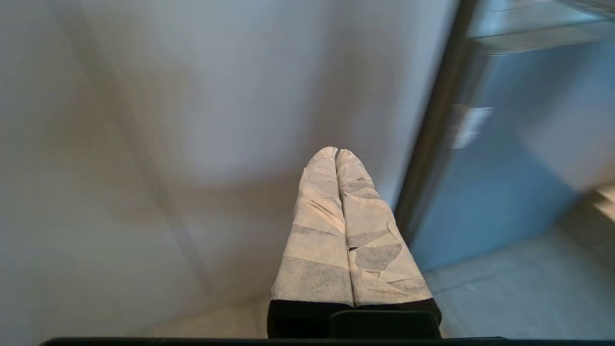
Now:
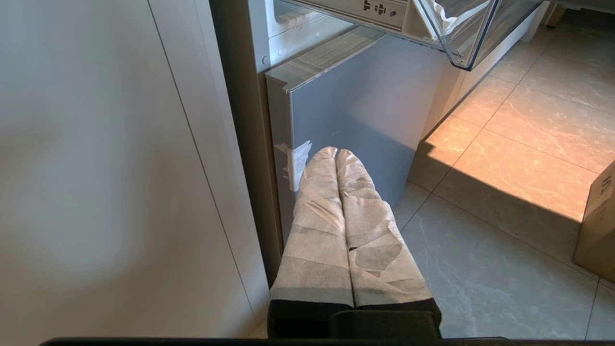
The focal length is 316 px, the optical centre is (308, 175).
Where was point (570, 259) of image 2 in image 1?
out of view
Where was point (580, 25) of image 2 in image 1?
out of view
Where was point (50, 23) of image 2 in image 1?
out of view
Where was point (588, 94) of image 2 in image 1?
out of view
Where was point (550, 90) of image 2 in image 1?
out of view
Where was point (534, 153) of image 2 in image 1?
out of view
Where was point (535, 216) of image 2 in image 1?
out of view
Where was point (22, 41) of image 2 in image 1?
out of view
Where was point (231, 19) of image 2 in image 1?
out of view
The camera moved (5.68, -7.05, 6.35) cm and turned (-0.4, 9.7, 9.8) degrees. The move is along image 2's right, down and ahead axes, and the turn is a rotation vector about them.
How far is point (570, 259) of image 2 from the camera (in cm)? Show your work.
Same point in image 1: out of view, so can't triangulate
Estimated depth ≈ 108.8 cm
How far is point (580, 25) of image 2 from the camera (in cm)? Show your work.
Same point in image 1: out of view, so can't triangulate
Estimated depth ≈ 246.9 cm
